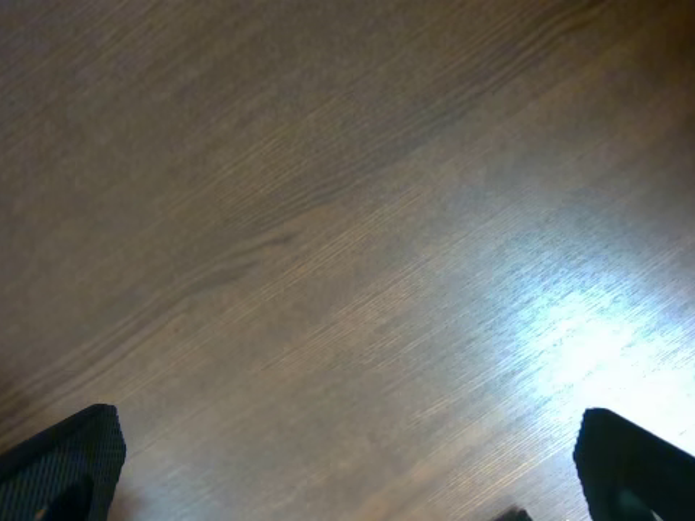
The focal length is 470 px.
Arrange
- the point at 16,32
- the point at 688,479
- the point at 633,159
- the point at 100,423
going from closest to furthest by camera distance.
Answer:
the point at 688,479 < the point at 100,423 < the point at 16,32 < the point at 633,159

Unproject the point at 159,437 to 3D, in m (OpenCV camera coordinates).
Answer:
(-0.154, 0.146, 0.386)

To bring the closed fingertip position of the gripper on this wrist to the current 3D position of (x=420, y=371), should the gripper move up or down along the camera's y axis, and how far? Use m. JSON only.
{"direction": "down", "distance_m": 0.057}

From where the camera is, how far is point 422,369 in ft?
1.277

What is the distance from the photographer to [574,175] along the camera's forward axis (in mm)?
369

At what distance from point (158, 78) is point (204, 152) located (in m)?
0.060

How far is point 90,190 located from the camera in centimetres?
34.7

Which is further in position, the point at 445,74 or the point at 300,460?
the point at 300,460

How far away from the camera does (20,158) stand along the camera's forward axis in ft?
1.117

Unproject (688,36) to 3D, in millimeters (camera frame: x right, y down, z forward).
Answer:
(261, -171, 355)

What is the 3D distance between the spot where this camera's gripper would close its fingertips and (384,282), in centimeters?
28.1

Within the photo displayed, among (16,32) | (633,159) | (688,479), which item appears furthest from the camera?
(633,159)

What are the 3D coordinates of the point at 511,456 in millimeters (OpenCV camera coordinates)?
(144, 172, 410)

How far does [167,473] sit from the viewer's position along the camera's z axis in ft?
1.286

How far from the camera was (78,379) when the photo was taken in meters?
0.372

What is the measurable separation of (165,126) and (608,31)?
339 millimetres

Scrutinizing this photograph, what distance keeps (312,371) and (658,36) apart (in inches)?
14.71

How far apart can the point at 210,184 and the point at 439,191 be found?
174mm

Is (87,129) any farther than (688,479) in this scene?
Yes

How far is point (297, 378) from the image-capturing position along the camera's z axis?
38.4cm

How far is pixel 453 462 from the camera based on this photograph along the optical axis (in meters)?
0.407

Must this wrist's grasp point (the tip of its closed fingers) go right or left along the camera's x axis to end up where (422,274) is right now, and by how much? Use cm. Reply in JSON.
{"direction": "right", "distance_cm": 5.9}

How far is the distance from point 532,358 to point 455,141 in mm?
192

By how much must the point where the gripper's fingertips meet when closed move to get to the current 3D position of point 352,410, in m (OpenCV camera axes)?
(0.004, 0.090, 0.297)

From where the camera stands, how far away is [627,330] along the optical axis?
0.395m

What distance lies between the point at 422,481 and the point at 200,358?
21.8 centimetres

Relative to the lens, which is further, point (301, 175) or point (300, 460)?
point (300, 460)
